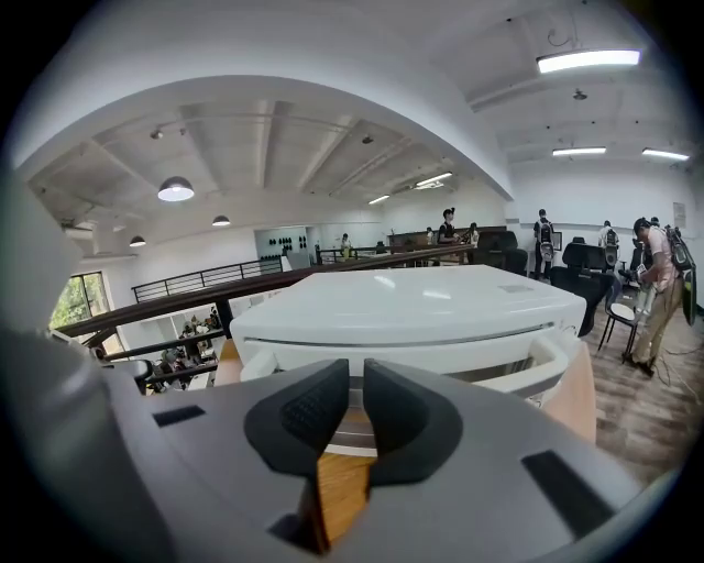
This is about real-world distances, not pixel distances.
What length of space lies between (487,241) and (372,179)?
4832mm

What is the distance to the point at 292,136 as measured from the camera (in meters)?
2.764

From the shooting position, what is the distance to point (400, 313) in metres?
0.149

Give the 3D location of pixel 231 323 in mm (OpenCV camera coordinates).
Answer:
(-139, 50, 156)

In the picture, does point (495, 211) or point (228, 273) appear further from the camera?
point (228, 273)

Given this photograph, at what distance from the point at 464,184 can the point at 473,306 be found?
18.556 feet

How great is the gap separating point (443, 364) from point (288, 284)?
808mm

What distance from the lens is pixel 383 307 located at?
0.512 feet

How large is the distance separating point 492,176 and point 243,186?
6469 millimetres

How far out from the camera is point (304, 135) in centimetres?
280.0

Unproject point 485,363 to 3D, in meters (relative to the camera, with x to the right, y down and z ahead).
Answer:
(0.131, 0.086, 0.133)

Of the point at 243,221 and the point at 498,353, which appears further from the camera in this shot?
the point at 243,221

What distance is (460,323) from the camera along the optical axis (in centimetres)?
12.5

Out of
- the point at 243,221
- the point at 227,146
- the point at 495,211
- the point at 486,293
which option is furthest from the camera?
the point at 243,221

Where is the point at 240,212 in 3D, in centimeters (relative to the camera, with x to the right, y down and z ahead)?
(-377.4, -216.8, 454.5)

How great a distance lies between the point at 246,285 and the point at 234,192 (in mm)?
5698

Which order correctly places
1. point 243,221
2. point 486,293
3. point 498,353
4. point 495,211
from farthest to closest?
1. point 243,221
2. point 495,211
3. point 486,293
4. point 498,353

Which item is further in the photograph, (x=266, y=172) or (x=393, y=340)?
(x=266, y=172)

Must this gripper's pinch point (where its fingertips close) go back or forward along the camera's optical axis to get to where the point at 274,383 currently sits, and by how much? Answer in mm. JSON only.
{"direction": "back", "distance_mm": 38}

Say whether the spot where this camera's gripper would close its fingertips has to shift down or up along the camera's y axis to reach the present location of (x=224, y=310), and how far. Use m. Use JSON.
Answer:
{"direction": "down", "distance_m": 0.100}

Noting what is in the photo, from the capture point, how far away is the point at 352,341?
0.455ft

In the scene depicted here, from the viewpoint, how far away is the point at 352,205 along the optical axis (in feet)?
19.662

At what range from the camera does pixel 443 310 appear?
0.146 m

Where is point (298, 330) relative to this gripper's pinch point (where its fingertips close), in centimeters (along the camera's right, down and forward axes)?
(-4.6, -0.6, 3.6)

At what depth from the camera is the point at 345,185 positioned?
510.4 cm

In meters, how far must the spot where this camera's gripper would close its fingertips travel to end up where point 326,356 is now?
0.047

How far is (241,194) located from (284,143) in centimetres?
262.7
